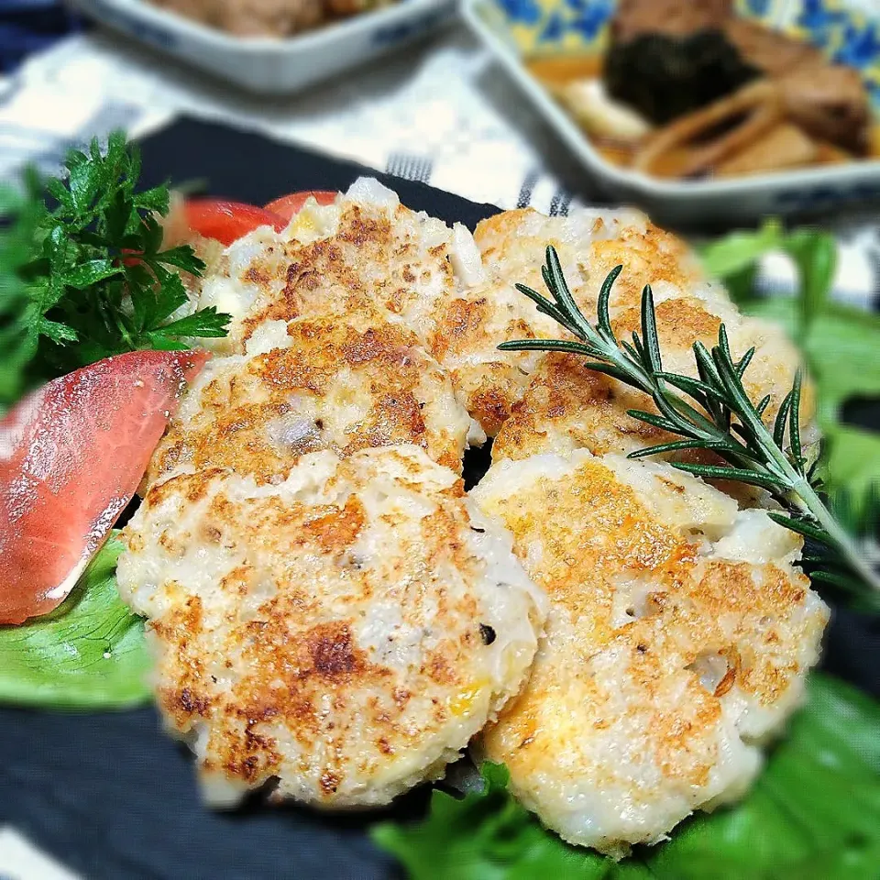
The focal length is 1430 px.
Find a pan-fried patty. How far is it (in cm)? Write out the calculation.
Location: (327, 621)
Endpoints: (126, 599), (536, 640)
Size in pixels = √((536 - 126)² + (640 - 599)²) = 412 px
True size ≈ 6.4 cm
Depth = focal length · true size / size in pixels = 1430 · 6.4 / 412 = 22.2 cm
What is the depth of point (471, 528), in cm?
22.6
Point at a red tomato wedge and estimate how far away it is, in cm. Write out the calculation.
Location: (228, 219)
Endpoints: (184, 214), (287, 223)
Size in pixels = √((287 - 184)² + (223 - 214)²) = 103 px
True size ≈ 2.1 cm
Depth = focal length · true size / size in pixels = 1430 · 2.1 / 103 = 29.2 cm
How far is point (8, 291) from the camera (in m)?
0.252
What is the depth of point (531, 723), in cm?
21.8
